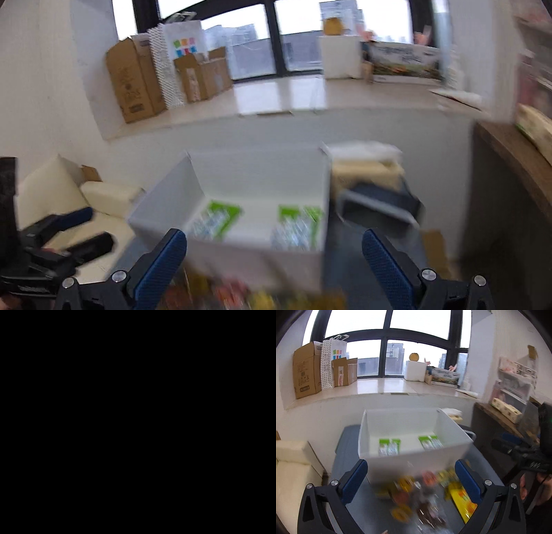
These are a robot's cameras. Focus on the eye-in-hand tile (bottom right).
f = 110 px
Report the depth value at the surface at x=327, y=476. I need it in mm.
694 mm
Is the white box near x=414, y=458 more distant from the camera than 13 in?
no
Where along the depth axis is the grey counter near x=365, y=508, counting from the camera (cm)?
18.6 cm
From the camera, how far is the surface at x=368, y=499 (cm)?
20.7 cm
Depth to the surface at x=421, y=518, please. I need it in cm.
18.2 cm
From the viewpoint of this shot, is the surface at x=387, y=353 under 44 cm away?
no
